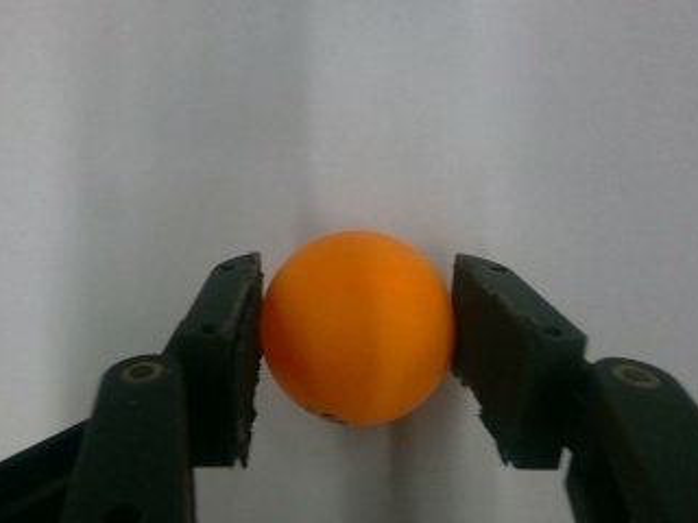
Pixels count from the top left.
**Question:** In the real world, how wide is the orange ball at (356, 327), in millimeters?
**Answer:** approx. 35 millimeters

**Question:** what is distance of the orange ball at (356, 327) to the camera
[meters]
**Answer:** approx. 0.078 meters

